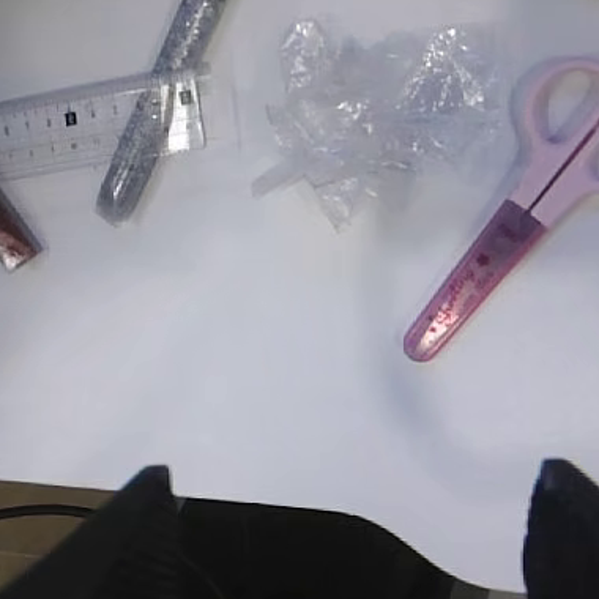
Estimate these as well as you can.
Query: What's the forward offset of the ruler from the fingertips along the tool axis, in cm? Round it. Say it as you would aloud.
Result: Twenty-two centimetres.
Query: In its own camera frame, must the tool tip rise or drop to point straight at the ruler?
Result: Up.
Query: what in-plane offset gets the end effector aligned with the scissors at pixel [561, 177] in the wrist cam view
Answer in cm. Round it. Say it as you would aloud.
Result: Eight centimetres right / one centimetre up.
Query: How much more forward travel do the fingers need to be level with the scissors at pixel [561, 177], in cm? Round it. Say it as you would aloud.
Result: Seventeen centimetres.
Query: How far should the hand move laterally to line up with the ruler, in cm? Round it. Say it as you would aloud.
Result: Eleven centimetres left.
